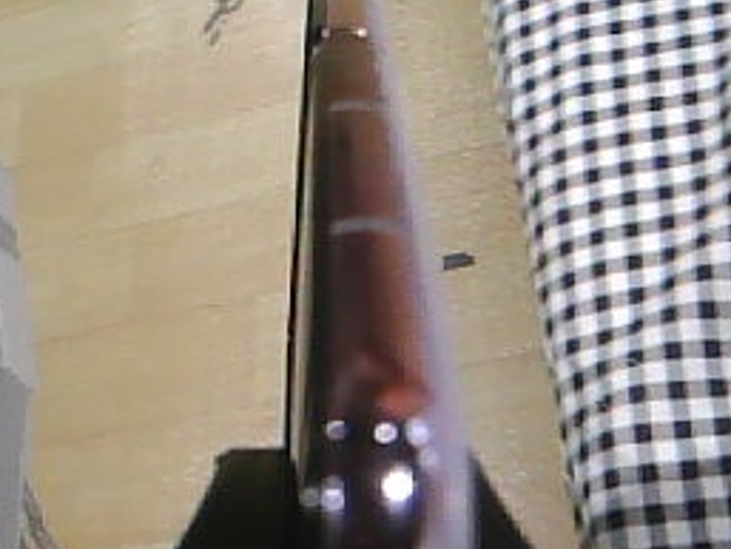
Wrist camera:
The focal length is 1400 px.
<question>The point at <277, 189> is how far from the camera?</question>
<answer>About 1.53 metres</answer>
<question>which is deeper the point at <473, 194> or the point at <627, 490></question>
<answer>The point at <473, 194></answer>
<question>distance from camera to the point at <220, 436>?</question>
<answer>About 1.40 metres</answer>
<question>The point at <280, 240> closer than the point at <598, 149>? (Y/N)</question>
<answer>N</answer>
